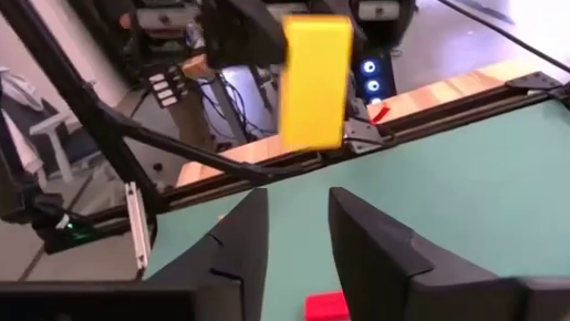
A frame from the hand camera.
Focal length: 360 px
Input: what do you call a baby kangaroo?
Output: a joey
Input: Who is nearer to the camera, pixel (204, 26) or the yellow block at (315, 80)? Answer in JSON.
Output: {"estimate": "yellow block at (315, 80)"}
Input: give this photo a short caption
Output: robot gripper over a workbench
Input: Seen from the camera, which is farther off, pixel (92, 137) or pixel (421, 53)? Answer in JSON.
Output: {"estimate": "pixel (421, 53)"}
Input: Pixel (487, 224) and pixel (561, 130): how much farther off is the second one? [centimeters] Answer in JSON.
Output: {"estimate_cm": 8.1}
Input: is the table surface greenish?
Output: yes, the tabletop is a muted green.
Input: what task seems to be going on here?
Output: robot handling colored blocks
